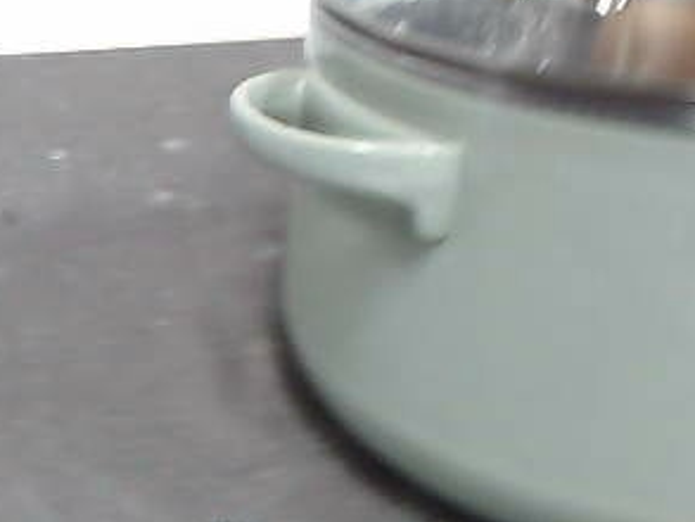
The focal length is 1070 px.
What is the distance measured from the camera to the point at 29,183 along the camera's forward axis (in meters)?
0.540

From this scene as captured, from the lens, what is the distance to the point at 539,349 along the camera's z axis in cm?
26.6

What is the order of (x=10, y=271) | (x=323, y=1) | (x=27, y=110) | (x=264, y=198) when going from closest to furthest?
(x=323, y=1) → (x=10, y=271) → (x=264, y=198) → (x=27, y=110)

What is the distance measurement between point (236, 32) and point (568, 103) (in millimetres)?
583

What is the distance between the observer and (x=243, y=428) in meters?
0.357

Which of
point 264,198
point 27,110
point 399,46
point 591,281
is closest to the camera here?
point 591,281

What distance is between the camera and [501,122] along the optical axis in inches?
10.09

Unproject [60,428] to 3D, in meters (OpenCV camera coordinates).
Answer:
(-0.096, 0.056, 0.351)

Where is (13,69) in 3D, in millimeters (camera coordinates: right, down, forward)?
(-222, -128, 710)

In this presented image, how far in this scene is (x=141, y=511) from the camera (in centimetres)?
31.6

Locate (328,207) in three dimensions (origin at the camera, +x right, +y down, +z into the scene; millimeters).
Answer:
(-6, -15, 309)

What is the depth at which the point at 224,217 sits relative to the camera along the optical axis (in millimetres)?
510

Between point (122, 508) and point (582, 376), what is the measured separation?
14.3 centimetres

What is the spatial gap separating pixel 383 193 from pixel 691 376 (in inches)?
3.22

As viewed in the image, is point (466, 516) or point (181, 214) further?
point (181, 214)

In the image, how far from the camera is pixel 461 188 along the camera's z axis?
0.266 metres

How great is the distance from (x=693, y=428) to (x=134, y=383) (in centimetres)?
19.7

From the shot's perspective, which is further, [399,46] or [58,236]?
[58,236]

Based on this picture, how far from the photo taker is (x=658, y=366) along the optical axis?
25.5 cm

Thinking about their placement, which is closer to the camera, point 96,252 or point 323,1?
point 323,1

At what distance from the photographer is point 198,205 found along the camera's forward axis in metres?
0.524

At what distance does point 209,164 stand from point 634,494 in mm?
348

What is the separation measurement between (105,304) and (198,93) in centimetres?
27.4
